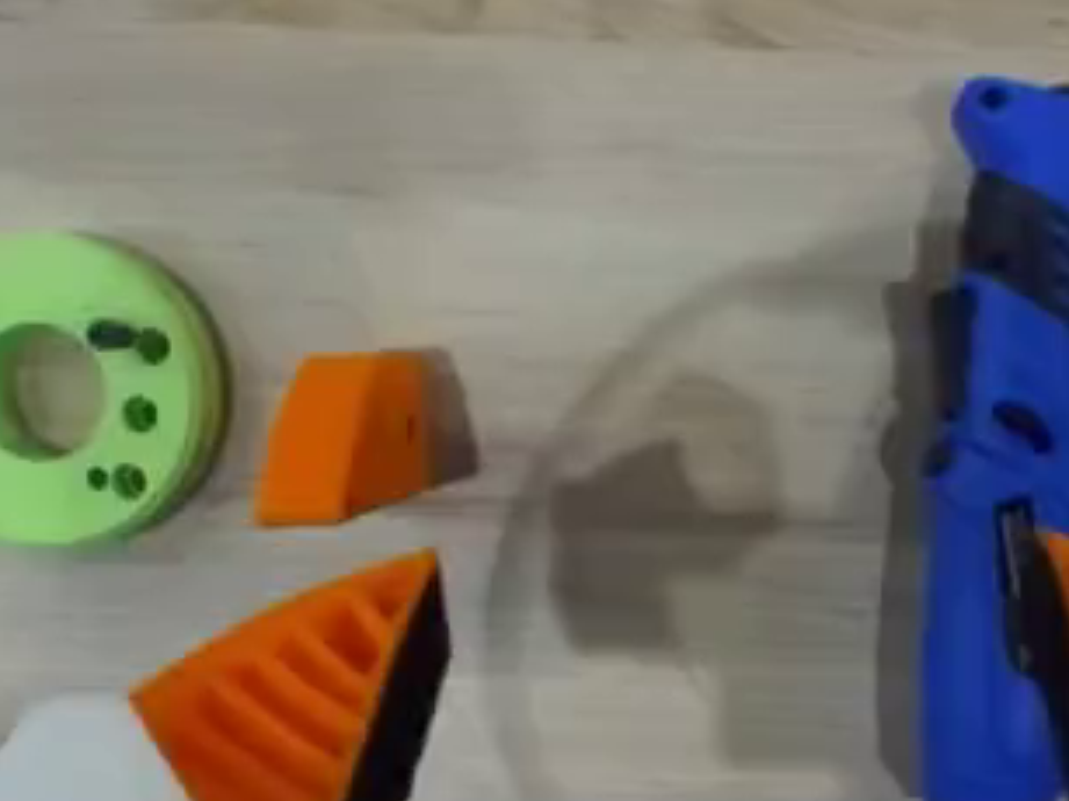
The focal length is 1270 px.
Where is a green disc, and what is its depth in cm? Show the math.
Pixel: (26, 287)
Opposite edges: (55, 235), (55, 545)
Size in the image = 545 − 235 = 310 px
Real size ≈ 8.6 cm
Depth = focal length × real size ÷ size in the image = 1270 × 8.6 ÷ 310 = 35.2 cm
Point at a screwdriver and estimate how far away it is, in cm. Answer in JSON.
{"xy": [1039, 304], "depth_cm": 32.9}
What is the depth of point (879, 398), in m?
0.369
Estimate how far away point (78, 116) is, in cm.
36.4
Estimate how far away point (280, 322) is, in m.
0.370
